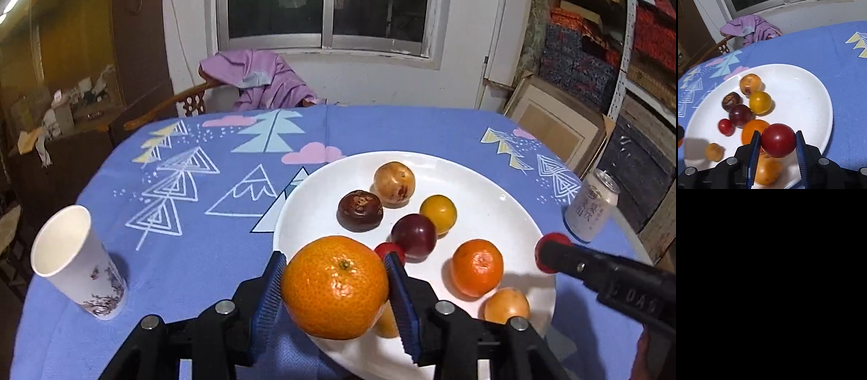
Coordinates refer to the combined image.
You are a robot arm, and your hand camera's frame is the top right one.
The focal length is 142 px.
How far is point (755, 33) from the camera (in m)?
0.889
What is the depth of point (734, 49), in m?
1.275
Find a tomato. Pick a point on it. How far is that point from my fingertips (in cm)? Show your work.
Where the fingertips would meet: at (779, 138), depth ≈ 12.9 cm
Tomato: at (778, 143), depth ≈ 10.5 cm
Ahead = object depth - fingertip depth = 10.5 - 12.9 = -2.4 cm
Right of the fingertips ≈ -0.1 cm
Down from the fingertips ≈ -0.2 cm
Distance = √(ahead² + right² + down²) = √((-2.4)² + (-0.1)² + (-0.2)²) = 2.4 cm
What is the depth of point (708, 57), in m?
0.985
